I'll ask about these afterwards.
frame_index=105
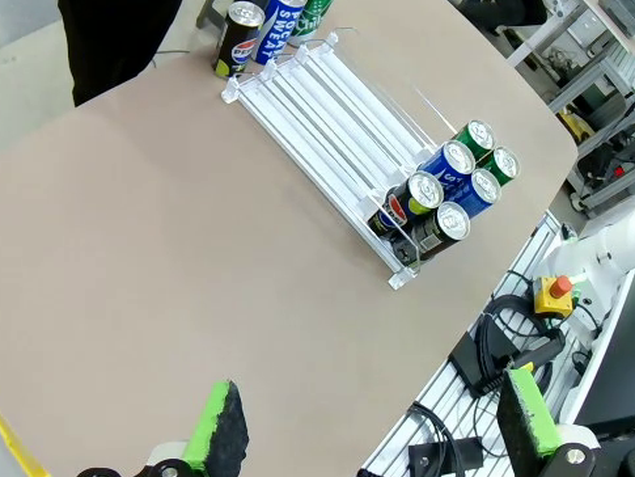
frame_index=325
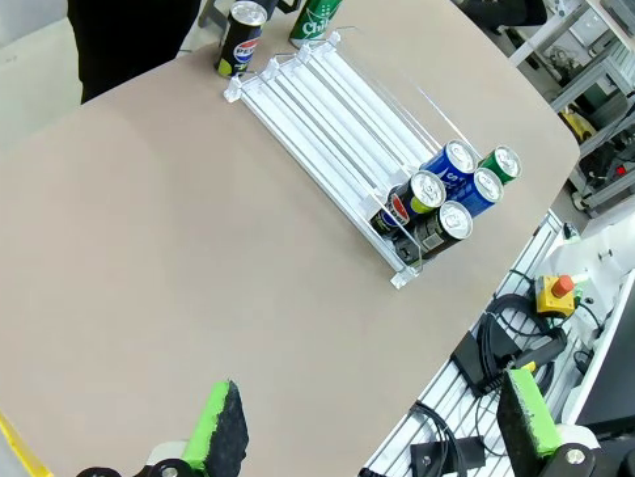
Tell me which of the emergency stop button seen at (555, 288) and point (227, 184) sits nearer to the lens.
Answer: From the camera's viewpoint, the closer of the emergency stop button seen at (555, 288) and point (227, 184) is point (227, 184).
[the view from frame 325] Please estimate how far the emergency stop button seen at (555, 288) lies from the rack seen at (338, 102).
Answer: From the emergency stop button seen at (555, 288) to the rack seen at (338, 102) it is 0.579 metres.
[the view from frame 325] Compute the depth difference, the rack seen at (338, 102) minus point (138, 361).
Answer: Relative to point (138, 361), the rack seen at (338, 102) is further back by 0.250 metres.
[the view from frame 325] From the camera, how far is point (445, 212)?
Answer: The depth of point (445, 212) is 0.576 metres.
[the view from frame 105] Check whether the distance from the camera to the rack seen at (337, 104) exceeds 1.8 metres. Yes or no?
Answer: No
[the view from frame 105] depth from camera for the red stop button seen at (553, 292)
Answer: The red stop button seen at (553, 292) lies at roughly 0.894 metres from the camera.
